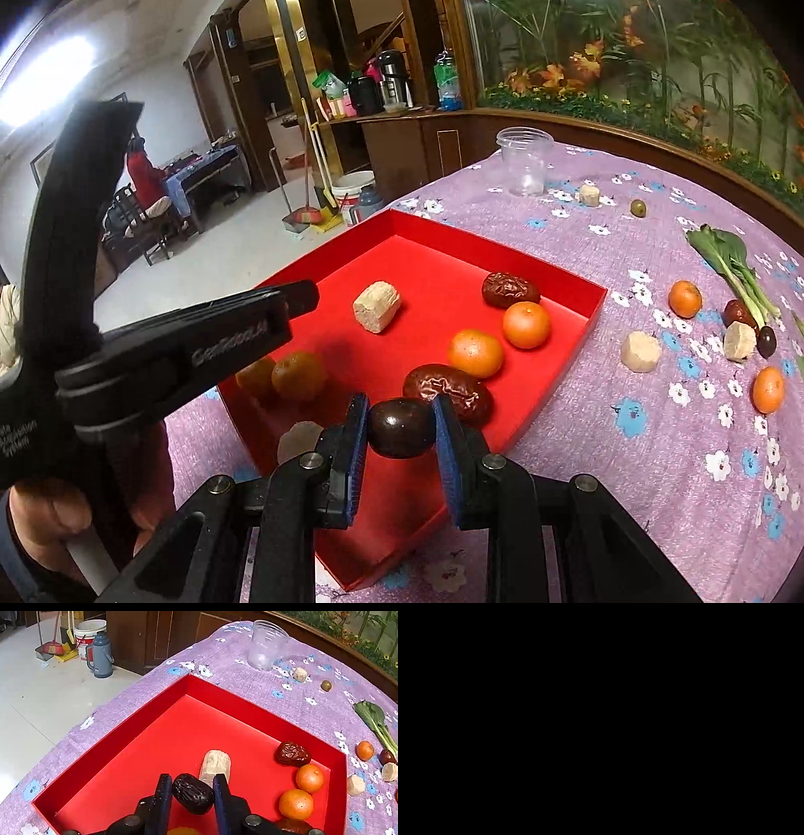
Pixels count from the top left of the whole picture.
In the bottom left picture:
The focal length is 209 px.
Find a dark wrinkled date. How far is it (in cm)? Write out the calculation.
Location: (193, 793)
Opposite edges: (184, 807), (200, 780)
Span in the image = √((200 − 184)² + (807 − 780)²) = 31 px
Physical span ≈ 1.8 cm
Distance from the camera = focal length × physical span / span in the image = 209 × 1.8 / 31 = 12.1 cm
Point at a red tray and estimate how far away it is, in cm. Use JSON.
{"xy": [112, 748], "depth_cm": 18.8}
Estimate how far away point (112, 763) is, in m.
0.19
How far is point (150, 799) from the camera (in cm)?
9.6
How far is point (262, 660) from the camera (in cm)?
38.3
